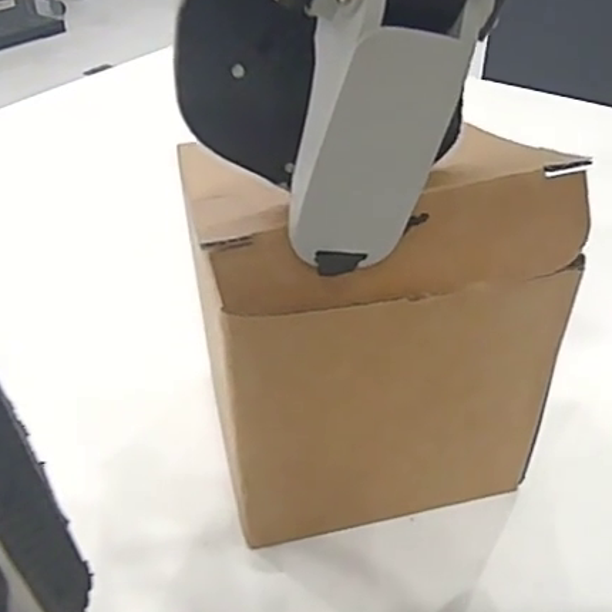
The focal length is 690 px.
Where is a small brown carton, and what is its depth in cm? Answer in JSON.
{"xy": [387, 367], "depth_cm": 16.1}
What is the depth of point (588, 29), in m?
0.932
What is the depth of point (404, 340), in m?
0.157
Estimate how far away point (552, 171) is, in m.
0.141
